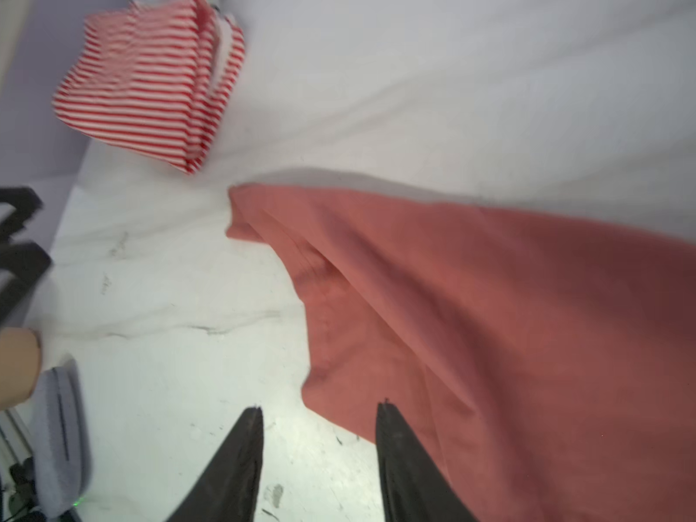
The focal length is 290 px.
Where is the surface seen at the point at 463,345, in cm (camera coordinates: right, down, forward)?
(7.3, 5.1, 20.3)

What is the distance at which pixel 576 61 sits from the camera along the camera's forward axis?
0.744 ft

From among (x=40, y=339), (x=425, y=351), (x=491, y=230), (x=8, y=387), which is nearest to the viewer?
(x=425, y=351)

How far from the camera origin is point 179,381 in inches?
11.99

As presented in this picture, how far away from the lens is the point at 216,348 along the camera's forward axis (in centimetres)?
29.5

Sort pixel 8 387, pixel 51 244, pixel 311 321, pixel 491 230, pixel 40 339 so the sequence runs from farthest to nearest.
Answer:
pixel 51 244 > pixel 40 339 > pixel 8 387 > pixel 311 321 > pixel 491 230

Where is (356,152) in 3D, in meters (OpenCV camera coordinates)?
(0.007, -0.095, 0.274)

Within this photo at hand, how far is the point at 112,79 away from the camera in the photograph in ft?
1.068

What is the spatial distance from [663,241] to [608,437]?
4.37 inches

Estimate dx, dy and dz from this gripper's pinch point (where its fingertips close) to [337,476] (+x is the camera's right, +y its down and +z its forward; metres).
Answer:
(0.002, 0.113, 0.144)

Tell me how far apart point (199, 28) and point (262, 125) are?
0.400 feet

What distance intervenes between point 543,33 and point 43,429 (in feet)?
2.061

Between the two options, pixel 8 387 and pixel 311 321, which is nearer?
pixel 311 321

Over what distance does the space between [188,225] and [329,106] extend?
20.7 centimetres

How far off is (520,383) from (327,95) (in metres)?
0.280

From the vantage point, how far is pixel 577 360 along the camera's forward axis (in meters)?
0.196

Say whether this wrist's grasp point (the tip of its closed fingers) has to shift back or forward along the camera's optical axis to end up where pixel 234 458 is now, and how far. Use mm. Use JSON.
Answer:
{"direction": "back", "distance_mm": 27}

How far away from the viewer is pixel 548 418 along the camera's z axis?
19.8cm

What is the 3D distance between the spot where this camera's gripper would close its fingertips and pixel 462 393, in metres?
0.115

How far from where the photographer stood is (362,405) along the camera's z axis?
23.6 centimetres

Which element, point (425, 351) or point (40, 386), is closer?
point (425, 351)

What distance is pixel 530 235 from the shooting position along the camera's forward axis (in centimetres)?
21.0

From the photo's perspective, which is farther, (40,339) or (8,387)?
(40,339)

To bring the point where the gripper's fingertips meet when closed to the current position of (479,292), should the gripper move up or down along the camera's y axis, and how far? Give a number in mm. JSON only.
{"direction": "up", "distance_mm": 28}

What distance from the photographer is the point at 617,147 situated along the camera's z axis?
0.213m

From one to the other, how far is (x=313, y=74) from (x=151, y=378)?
36.5 cm

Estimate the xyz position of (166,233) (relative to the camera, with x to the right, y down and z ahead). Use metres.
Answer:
(-0.228, -0.032, 0.344)
